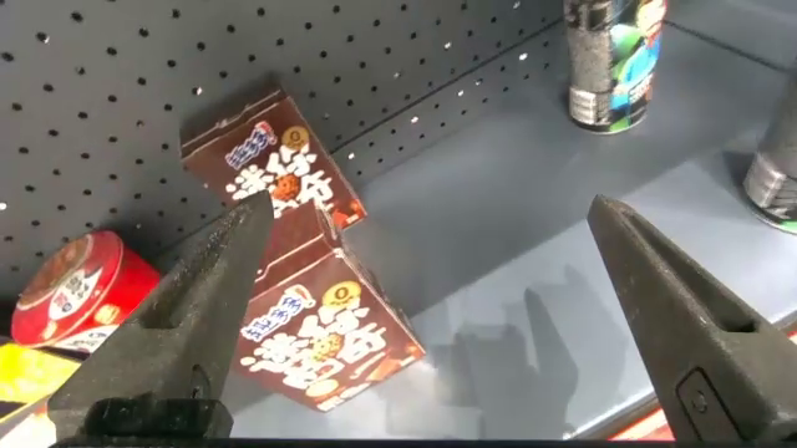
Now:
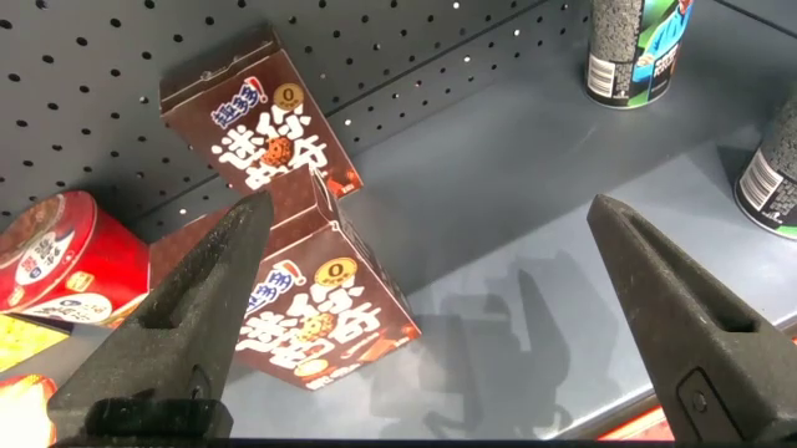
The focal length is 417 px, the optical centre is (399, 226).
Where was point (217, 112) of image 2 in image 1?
[231, 155]
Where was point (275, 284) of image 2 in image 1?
[287, 307]
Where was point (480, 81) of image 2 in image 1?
[472, 114]
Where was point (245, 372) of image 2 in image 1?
[262, 395]
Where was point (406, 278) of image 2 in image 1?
[409, 302]
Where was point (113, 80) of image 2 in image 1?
[139, 130]
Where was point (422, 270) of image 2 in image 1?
[424, 293]
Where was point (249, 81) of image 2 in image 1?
[260, 126]
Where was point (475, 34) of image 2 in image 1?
[464, 72]
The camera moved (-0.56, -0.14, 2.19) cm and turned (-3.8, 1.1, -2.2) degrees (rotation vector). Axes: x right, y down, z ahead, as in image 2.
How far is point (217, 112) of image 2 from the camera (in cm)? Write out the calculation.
In image 1: (231, 155)
Lens distortion: small
Without the rotation = (231, 155) rotated by (3.8, -1.1, 2.2) degrees = (223, 119)
Parallax in y = 119 - 112 = 7 px, too small to triangulate
Depth by eye ≈ 27.5 cm
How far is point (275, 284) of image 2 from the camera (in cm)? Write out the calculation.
In image 1: (287, 307)
Lens distortion: small
Without the rotation = (287, 307) rotated by (3.8, -1.1, 2.2) degrees = (277, 275)
Parallax in y = 275 - 284 = -9 px, too small to triangulate
Depth by eye ≈ 17.7 cm
